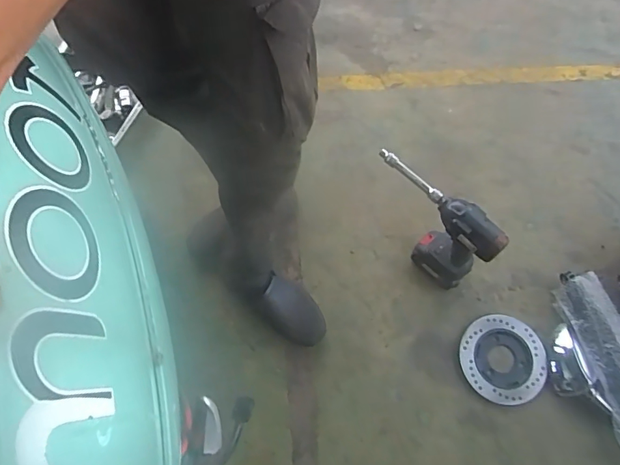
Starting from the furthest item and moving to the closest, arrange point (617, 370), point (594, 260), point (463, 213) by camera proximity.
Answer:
point (594, 260), point (617, 370), point (463, 213)

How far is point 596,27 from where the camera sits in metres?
1.29

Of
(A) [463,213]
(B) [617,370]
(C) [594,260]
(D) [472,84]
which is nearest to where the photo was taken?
(A) [463,213]

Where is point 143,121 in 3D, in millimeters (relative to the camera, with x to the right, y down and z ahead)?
(-405, -271, 1141)

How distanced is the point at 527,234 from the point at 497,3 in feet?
2.30

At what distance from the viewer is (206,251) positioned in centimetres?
109.2

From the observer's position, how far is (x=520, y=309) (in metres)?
1.00

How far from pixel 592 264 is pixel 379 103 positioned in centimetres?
62.6

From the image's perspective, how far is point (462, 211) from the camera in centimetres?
80.5

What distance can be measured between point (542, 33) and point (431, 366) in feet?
3.17

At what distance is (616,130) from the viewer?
1146mm

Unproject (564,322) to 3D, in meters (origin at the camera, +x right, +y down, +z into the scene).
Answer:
(0.527, 0.186, 0.970)

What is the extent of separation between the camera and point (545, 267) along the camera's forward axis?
1022 mm

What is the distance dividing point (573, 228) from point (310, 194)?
0.63 meters

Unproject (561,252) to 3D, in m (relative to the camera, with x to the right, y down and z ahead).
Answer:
(0.571, 0.045, 1.062)

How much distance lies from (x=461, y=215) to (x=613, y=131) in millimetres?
629

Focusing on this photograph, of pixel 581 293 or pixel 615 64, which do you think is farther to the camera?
pixel 615 64

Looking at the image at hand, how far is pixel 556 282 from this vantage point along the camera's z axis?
3.281 feet

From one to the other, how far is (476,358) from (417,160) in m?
0.47

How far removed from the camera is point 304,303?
0.95m

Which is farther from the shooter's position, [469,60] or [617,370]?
[469,60]

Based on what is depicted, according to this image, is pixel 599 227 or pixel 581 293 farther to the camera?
pixel 599 227

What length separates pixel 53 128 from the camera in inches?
15.81
